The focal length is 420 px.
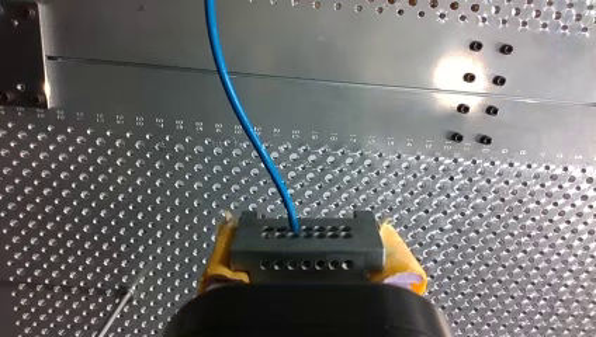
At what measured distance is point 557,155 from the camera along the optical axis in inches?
17.67

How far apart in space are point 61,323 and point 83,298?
46mm

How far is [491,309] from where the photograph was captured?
50.8cm

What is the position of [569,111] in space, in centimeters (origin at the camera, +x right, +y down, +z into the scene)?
(27.6, -7.0, 43.4)

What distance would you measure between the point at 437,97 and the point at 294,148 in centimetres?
15.4

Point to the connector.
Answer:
(307, 243)

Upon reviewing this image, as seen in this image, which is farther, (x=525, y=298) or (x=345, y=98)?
(x=525, y=298)

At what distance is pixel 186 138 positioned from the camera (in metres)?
0.440

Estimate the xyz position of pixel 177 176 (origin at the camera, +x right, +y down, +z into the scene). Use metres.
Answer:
(-0.130, -0.004, 0.452)

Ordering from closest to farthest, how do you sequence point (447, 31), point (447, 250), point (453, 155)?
point (447, 31) < point (453, 155) < point (447, 250)

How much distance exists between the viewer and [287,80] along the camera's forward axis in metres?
0.422

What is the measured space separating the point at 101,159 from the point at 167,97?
9.9cm

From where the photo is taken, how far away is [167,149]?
44.3cm

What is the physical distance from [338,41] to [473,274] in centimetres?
30.5

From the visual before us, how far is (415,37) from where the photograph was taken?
1.348 feet

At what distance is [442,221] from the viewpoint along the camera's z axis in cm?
47.1

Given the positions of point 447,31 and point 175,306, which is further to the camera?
point 175,306

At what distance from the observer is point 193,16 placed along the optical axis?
0.403 metres
